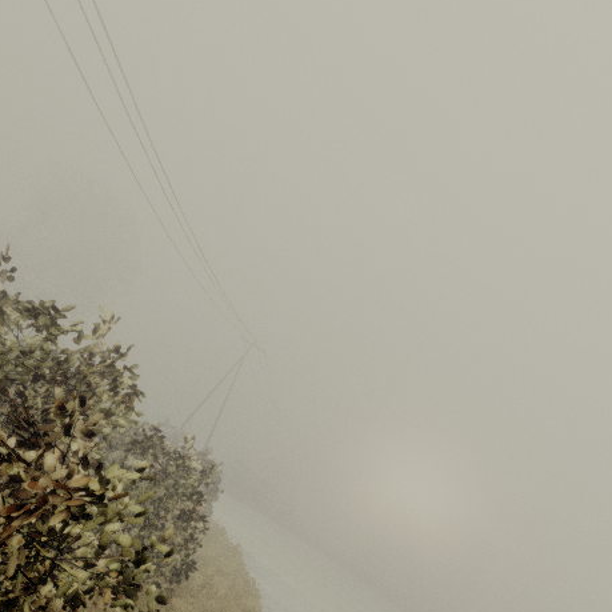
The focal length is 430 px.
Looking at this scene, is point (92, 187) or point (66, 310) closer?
point (66, 310)

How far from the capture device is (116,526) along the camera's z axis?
9.20 feet

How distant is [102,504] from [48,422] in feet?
7.05

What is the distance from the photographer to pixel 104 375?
6390 mm

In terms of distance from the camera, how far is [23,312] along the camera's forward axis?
18.0ft

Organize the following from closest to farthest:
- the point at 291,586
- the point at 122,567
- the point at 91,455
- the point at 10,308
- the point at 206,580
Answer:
the point at 122,567 → the point at 91,455 → the point at 10,308 → the point at 206,580 → the point at 291,586

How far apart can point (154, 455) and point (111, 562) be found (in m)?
6.03

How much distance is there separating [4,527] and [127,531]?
752cm

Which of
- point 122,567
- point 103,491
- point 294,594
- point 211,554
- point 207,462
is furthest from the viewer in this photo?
point 294,594

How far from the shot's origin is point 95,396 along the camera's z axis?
619 centimetres

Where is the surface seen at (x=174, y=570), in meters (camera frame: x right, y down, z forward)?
(-2.43, 4.98, 8.02)

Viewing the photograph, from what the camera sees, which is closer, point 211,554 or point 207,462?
point 211,554

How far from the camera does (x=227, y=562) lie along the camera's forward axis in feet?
49.9

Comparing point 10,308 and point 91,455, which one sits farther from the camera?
point 10,308
